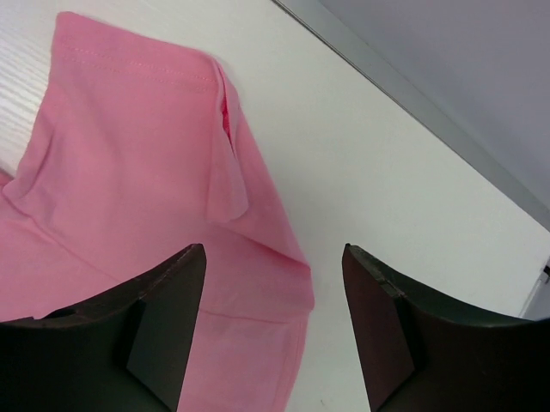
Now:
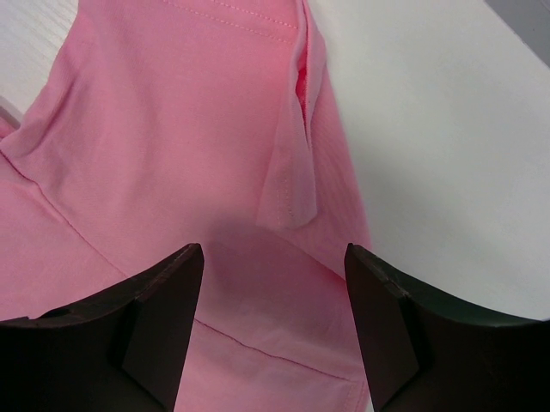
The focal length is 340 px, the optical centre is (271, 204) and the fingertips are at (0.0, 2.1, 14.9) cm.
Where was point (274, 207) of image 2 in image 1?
[219, 206]
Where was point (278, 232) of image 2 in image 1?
[222, 223]
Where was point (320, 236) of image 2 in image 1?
[253, 222]
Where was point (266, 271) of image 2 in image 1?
[219, 253]
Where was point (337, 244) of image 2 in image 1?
[266, 226]
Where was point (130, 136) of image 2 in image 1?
[102, 171]
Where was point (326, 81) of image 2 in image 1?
[242, 117]
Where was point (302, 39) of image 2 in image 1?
[221, 91]
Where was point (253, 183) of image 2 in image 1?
[200, 192]
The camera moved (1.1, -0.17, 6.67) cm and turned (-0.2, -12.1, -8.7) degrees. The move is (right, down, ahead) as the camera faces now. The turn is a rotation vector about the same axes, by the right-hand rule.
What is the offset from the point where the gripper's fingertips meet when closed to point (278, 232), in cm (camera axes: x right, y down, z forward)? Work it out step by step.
In image 1: (222, 223)
Lens distortion: small
With the camera's turn undone = (222, 223) rotated by (0.2, 12.1, 8.7) degrees = (292, 220)
Parallax in x = 292 - 278 = 14 px
Pixels from centre = 292 - 271 = 21 px
Depth = (focal length * move right - pixels from centre * move ahead) / parallax = (340 * 1.1 - 21 * 6.67) / 14 = (374 - 140.07) / 14 = 233.93 / 14 = 16.7 cm
Right of the camera = (x - centre x) * depth / focal length = (278 - 271) * 16.7 / 340 = 0.3 cm
Down from the camera = (y - centre y) * depth / focal length = (232 - 204) * 16.7 / 340 = 1.4 cm
Offset = (right, down, depth) - fingertips = (0.3, 1.4, 16.7) - (0.0, 2.1, 14.9) = (0.3, -0.7, 1.8) cm
If I closed now, would that point be between the fingertips? no
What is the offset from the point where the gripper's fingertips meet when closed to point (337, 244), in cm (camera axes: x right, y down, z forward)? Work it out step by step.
In image 1: (266, 226)
Lens distortion: small
With the camera's turn undone = (266, 226) rotated by (0.2, 12.1, 8.7) degrees = (335, 230)
Parallax in y = 230 - 244 = -14 px
Pixels from centre = 230 - 204 = 26 px
Depth = (focal length * move down - pixels from centre * move ahead) / parallax = (340 * (-0.17) - 26 * 6.67) / (-14) = (-57.8 - 173.42) / (-14) = -231.22 / (-14) = 16.5 cm
Right of the camera = (x - centre x) * depth / focal length = (337 - 271) * 16.5 / 340 = 3.2 cm
Down from the camera = (y - centre y) * depth / focal length = (244 - 204) * 16.5 / 340 = 1.9 cm
Offset = (right, down, depth) - fingertips = (3.2, 1.9, 16.5) - (0.0, 2.1, 14.9) = (3.2, -0.2, 1.6) cm
If I closed now, would that point be between the fingertips? maybe
